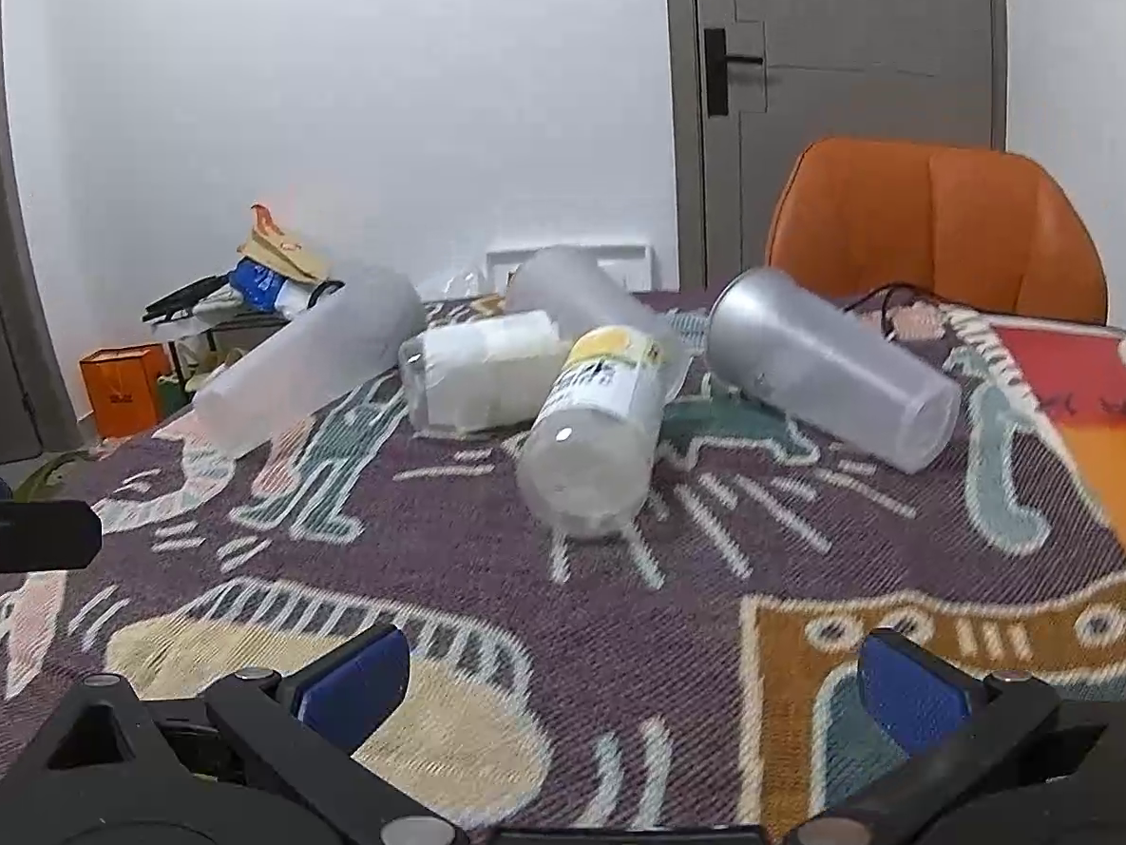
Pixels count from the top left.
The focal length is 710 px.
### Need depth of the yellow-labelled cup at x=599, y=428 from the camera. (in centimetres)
Approximately 31.6 cm

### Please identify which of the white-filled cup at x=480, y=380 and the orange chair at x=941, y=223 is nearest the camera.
The white-filled cup

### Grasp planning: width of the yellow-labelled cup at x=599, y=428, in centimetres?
Approximately 5.8 cm

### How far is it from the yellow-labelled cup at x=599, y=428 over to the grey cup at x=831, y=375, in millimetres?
Approximately 147 mm

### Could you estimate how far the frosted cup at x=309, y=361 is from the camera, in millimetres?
Approximately 450 mm

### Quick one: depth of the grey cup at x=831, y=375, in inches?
Approximately 15.0 in

